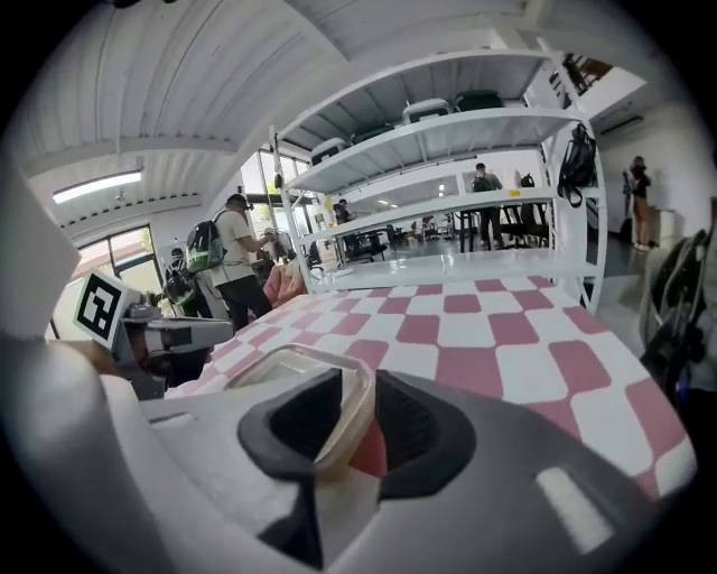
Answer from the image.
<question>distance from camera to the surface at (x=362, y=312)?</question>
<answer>~35.8 centimeters</answer>
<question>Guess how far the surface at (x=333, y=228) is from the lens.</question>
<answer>~104.2 centimeters</answer>
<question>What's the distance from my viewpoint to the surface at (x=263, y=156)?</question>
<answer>~420.7 centimeters</answer>
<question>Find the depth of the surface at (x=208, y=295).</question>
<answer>~260.9 centimeters</answer>
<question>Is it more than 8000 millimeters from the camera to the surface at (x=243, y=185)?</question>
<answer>no</answer>
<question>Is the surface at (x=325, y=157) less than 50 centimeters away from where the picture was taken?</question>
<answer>no</answer>
